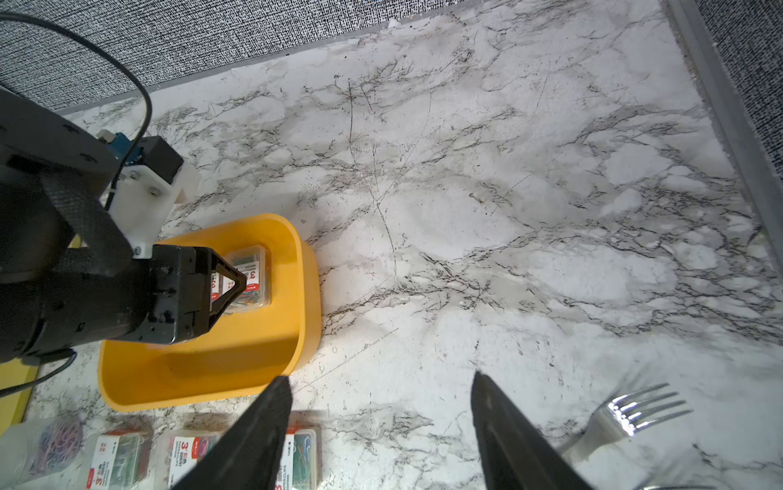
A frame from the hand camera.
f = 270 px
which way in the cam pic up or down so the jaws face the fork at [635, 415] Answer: down
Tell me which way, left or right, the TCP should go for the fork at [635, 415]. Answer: right
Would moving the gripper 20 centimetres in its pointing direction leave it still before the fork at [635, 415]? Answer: no
